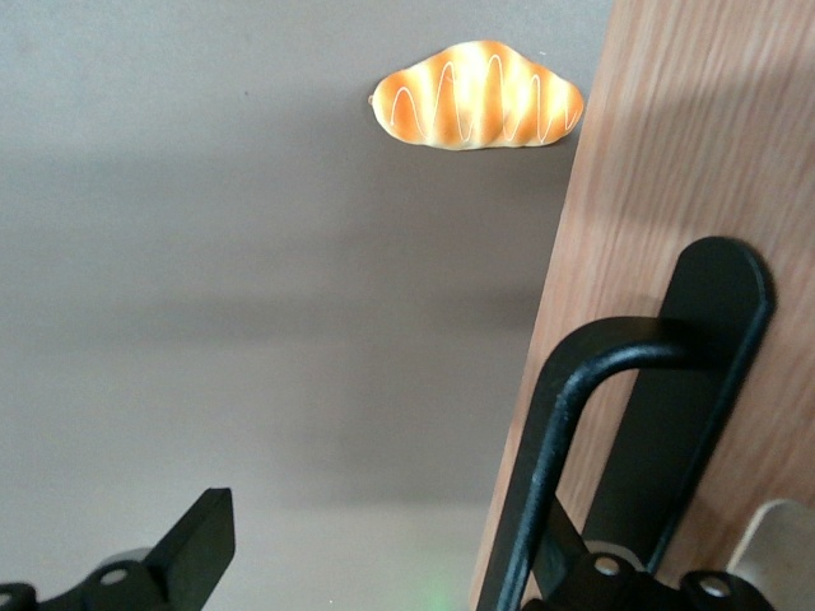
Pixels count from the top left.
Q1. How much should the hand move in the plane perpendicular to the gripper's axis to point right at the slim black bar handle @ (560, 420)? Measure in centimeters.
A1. 4.5 to the right, 3.7 up

